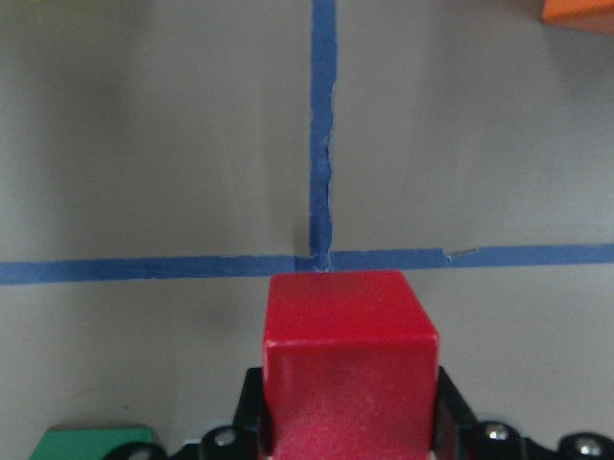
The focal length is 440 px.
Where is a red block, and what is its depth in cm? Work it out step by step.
Position in the image: (352, 339)
Opposite edges: (264, 365), (436, 365)
Size in pixels = 436 − 264 = 172 px
Physical size ≈ 4.9 cm
Distance = focal length × physical size ÷ size in pixels = 440 × 4.9 ÷ 172 = 12.5 cm
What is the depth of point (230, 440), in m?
0.11
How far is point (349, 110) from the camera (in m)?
0.17
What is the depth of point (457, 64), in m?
0.17
